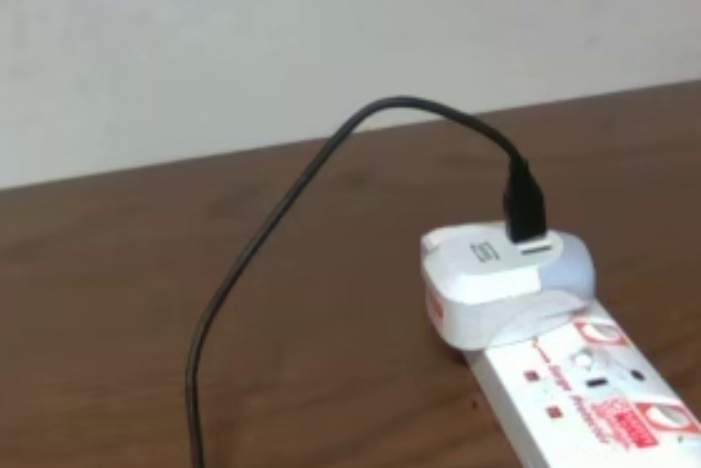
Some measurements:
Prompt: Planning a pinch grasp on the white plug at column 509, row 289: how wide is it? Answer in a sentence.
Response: The white plug at column 509, row 289 has a width of 4.9 cm.

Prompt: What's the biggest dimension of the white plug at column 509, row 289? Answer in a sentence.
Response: The estimated length of the white plug at column 509, row 289 is 7.0 cm.

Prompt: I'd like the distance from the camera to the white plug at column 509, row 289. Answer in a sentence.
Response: Relative to the camera, the white plug at column 509, row 289 sits at a depth of 33.6 cm.

